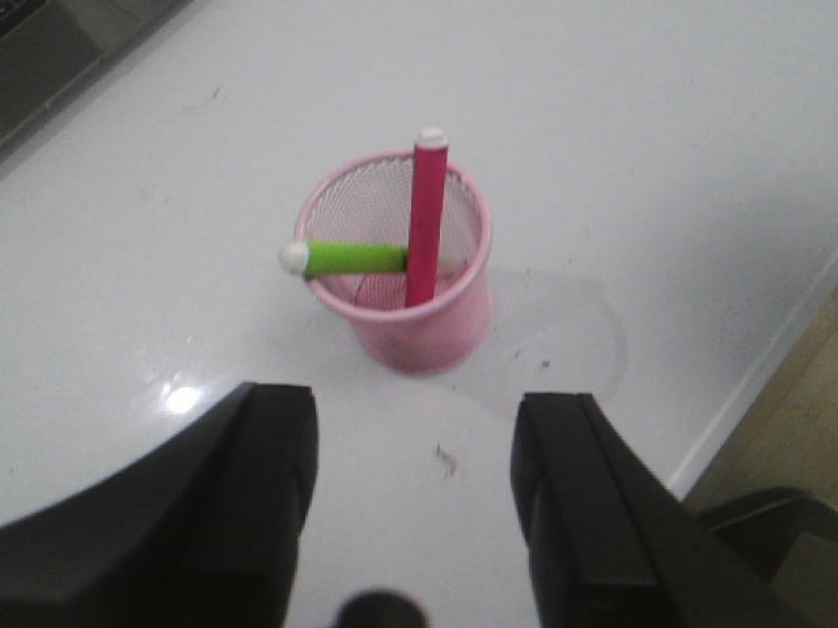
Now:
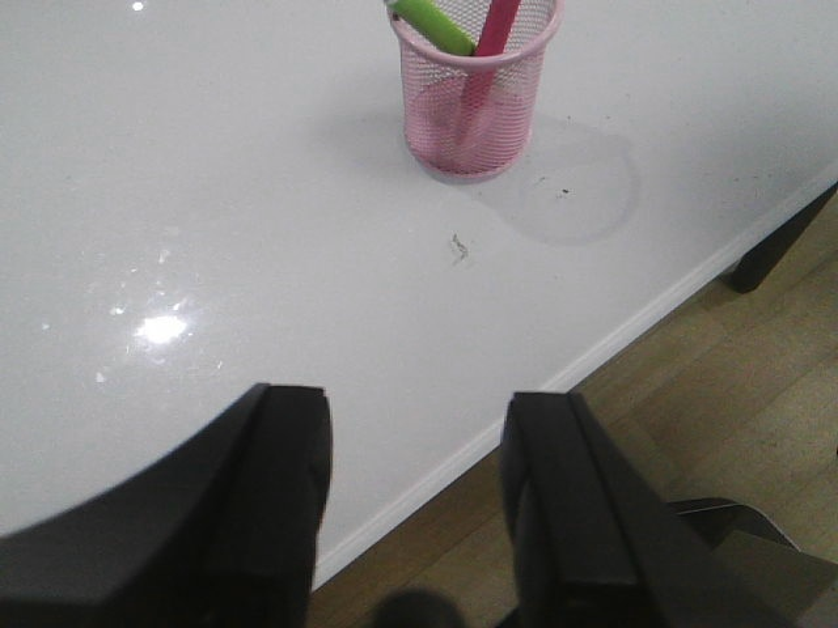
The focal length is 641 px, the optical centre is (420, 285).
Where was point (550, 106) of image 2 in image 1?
[505, 257]
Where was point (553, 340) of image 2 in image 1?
hidden
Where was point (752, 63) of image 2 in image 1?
[713, 149]
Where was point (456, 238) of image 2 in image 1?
[440, 449]
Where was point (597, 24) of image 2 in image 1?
[533, 141]
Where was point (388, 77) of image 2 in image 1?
hidden
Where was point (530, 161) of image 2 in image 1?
[499, 331]
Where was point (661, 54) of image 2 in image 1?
[611, 162]
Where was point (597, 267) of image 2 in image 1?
hidden
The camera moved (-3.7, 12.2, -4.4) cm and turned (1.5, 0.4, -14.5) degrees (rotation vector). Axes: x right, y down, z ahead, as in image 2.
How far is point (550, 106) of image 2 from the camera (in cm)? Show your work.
Match in image 1: (505, 257)
Lens distortion: small
Corrected for the turn = (505, 257) rotated by (-1.5, -0.4, 14.5) degrees = (503, 295)
Shift in y = 295 − 106 = 189 px
Pixels from centre = 295 − 285 = 10 px
Depth = (focal length × move down − pixels from centre × move ahead) ÷ shift = (641 × 12.2 − 10 × (-4.4)) ÷ 189 = (7820.2 − (-44)) ÷ 189 = 7864.2 ÷ 189 = 41.6 cm
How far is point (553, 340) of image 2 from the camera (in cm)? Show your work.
Match in image 1: hidden, so can't triangulate
Depth ≈ 34.9 cm
